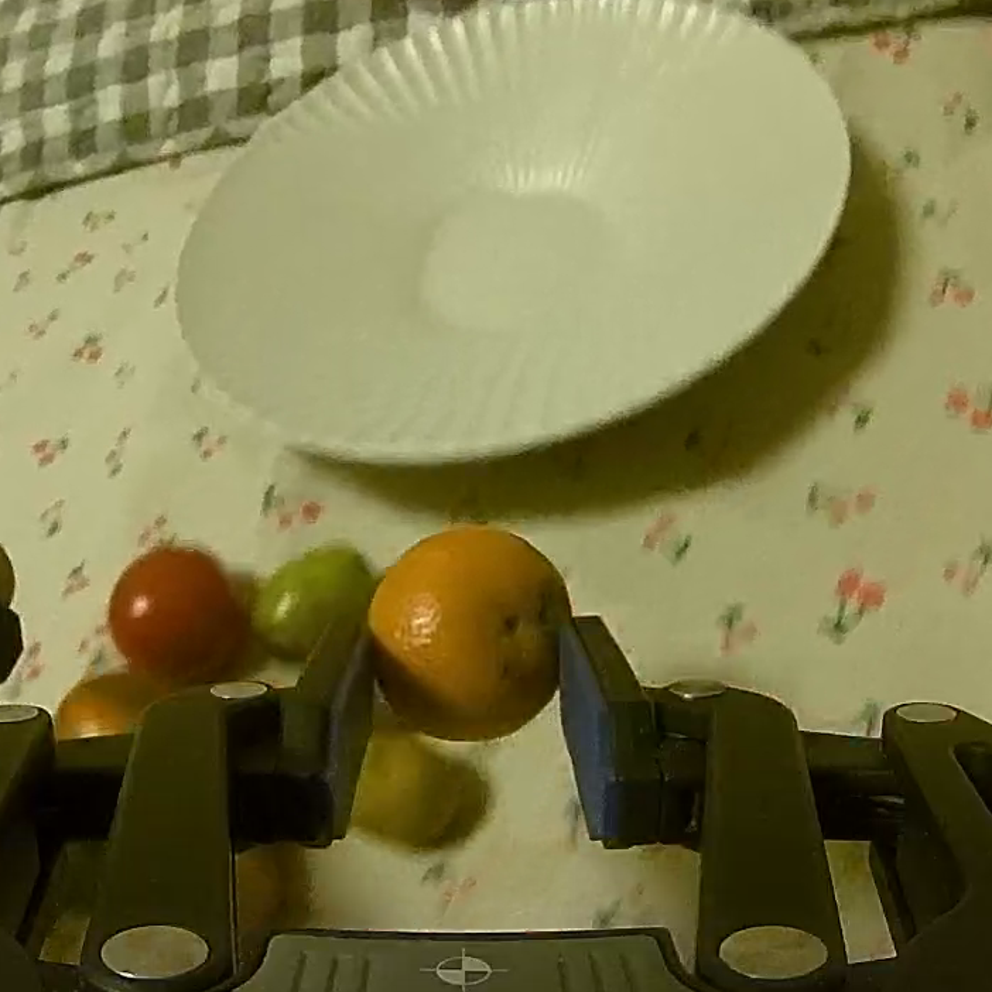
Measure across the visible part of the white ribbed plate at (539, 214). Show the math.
Actual span ≈ 20.3 cm
Edges: (205, 374), (822, 80)
Apparent span = √((822 - 205)² + (374 - 80)²) = 683 px
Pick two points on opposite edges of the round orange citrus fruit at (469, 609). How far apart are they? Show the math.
Actual span ≈ 3.0 cm
Edges: (447, 738), (483, 528)
Apparent span = √((483 - 447)² + (738 - 528)²) = 213 px
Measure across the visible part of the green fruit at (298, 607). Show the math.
Actual span ≈ 3.3 cm
Edges: (256, 631), (370, 568)
Apparent span = √((370 - 256)² + (631 - 568)²) = 130 px
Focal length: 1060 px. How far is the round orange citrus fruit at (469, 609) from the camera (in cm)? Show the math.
Distance = focal length · actual span / apparent span = 1060 · 3.0 / 213 = 14.9 cm
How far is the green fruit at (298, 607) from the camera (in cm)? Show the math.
Distance = focal length · actual span / apparent span = 1060 · 3.3 / 130 = 26.9 cm
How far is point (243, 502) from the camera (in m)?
0.31
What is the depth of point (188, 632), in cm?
25.8
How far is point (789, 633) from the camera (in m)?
0.23
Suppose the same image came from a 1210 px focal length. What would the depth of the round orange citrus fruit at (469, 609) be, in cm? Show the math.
Distance = focal length · actual span / apparent span = 1210 · 3.0 / 213 = 17.0 cm
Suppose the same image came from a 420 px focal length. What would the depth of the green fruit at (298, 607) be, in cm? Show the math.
Distance = focal length · actual span / apparent span = 420 · 3.3 / 130 = 10.7 cm
